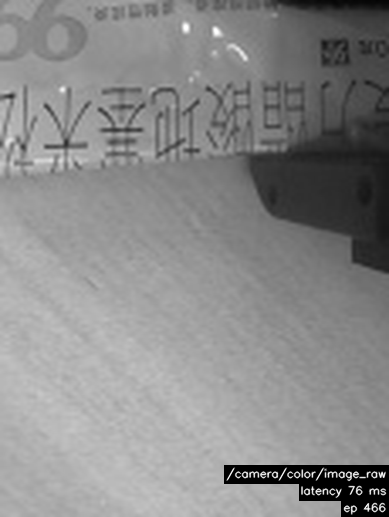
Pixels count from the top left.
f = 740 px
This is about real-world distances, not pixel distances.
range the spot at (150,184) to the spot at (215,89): 0.025 meters
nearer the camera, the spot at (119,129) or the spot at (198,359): The spot at (119,129)
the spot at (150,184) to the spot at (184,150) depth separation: 0.020 meters
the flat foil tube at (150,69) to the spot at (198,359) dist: 0.044 meters
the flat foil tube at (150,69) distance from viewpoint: 0.084 meters
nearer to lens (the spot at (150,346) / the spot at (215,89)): The spot at (215,89)
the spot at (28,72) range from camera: 0.082 meters
